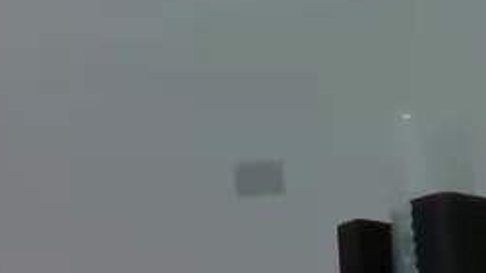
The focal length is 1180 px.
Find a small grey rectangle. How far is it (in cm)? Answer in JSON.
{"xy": [260, 177], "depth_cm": 69.0}
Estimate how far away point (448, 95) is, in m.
0.655
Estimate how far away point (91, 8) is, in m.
0.727
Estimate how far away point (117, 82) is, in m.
0.721
